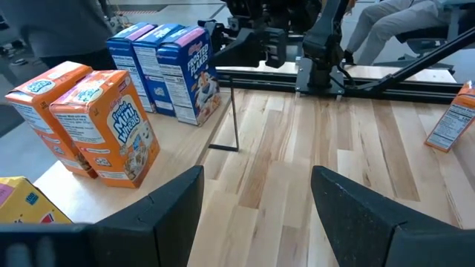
Which way across the photo must the yellow box at (27, 208) be dragged so that it reaches the blue cereal box at (185, 51)? Answer right or left.
Right
In this photo, which way must the blue cereal box at (185, 51) travel vertically to reach the yellow box at (27, 208): up or down?
Down
compared to the blue cereal box at (185, 51), is the yellow box at (27, 208) farther from or closer to the camera?
Closer
I'm curious, is the blue cereal box at (185, 51) narrower than 2 inches?
No
